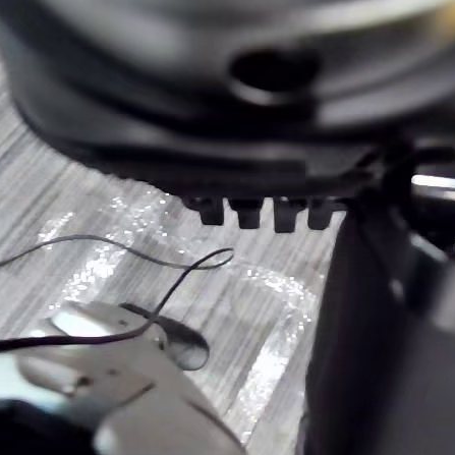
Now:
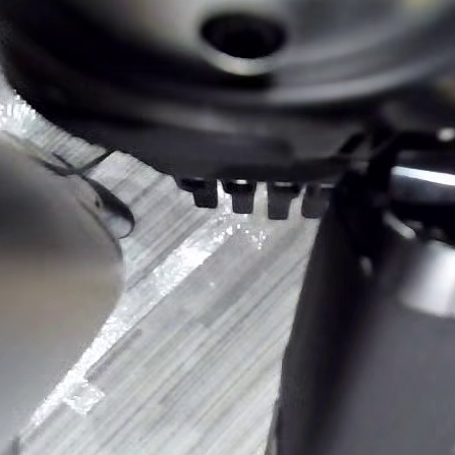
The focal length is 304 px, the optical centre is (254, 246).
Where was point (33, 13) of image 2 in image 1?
moved
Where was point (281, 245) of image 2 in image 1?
hidden
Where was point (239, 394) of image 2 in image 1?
out of view
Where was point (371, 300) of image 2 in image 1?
on the gripper
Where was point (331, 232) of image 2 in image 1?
on the gripper
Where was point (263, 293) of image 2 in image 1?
hidden
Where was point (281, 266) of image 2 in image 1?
hidden
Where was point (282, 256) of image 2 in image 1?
hidden
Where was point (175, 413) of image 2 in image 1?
out of view
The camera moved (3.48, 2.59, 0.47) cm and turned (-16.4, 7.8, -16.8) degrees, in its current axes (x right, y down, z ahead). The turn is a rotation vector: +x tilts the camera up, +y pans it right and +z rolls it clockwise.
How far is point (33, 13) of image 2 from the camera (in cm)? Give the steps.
In image 1: it moved, so can't triangulate
Depth ~ 4.5 cm
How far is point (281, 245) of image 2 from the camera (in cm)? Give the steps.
In image 1: hidden, so can't triangulate
Depth ~ 64.5 cm
